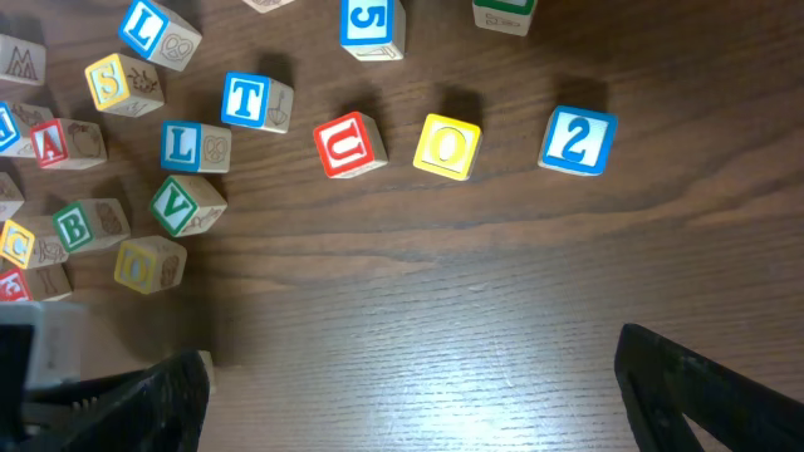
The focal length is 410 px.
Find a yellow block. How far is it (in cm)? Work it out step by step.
Position in the image: (104, 73)
Opposite edges: (100, 61), (115, 103)
Apparent size = √((115 - 100)² + (103 - 61)²) = 45 px
Actual size ≈ 2.9 cm
Distance = focal length × actual size / apparent size = 410 × 2.9 / 45 = 26.4 cm
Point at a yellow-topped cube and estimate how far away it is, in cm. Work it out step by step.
Position in the image: (450, 136)
Opposite edges: (421, 138), (475, 155)
Apparent size = √((475 - 421)² + (155 - 138)²) = 57 px
Actual size ≈ 3.0 cm
Distance = focal length × actual size / apparent size = 410 × 3.0 / 57 = 21.6 cm
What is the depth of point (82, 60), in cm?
30.6
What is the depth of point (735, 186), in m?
0.21
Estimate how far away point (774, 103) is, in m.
0.21
